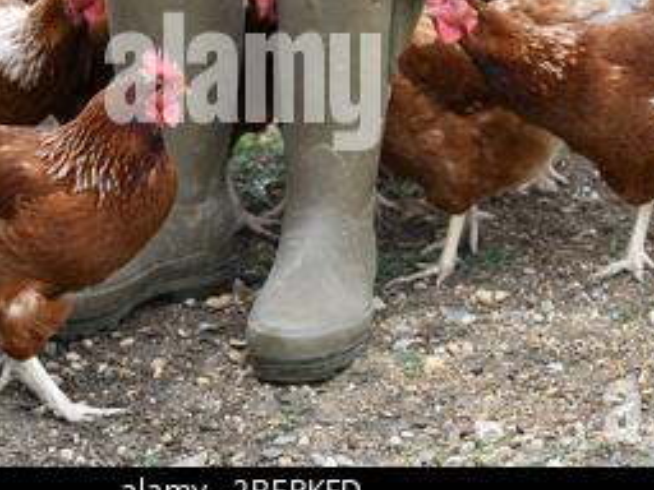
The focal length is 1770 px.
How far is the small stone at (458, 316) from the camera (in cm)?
396.5
